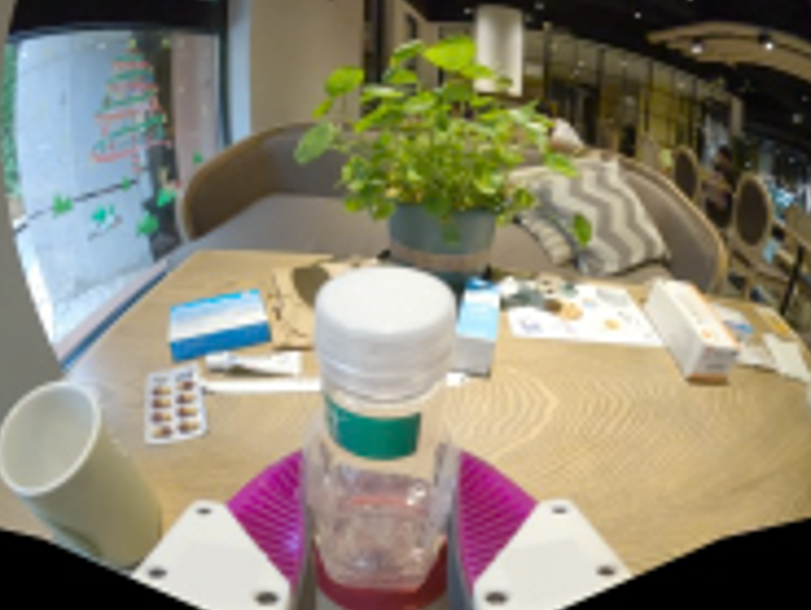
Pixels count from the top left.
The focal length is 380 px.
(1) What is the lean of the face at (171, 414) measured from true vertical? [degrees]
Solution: around 88 deg
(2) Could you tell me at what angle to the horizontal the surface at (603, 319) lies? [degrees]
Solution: around 1 deg
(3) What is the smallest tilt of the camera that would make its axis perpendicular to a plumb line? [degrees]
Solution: around 31 deg
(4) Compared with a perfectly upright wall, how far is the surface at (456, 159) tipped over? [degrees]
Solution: around 30 deg
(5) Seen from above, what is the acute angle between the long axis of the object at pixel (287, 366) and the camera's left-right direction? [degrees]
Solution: around 5 deg
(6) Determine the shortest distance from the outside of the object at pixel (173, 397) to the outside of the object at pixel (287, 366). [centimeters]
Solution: around 1.2cm
